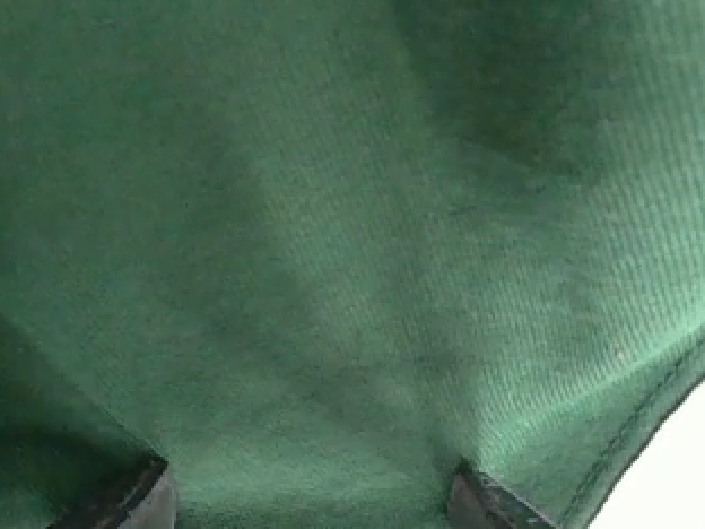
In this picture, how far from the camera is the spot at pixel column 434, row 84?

approximately 3.9 in

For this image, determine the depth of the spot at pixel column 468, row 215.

approximately 4.4 in

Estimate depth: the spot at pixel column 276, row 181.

approximately 4.1 in

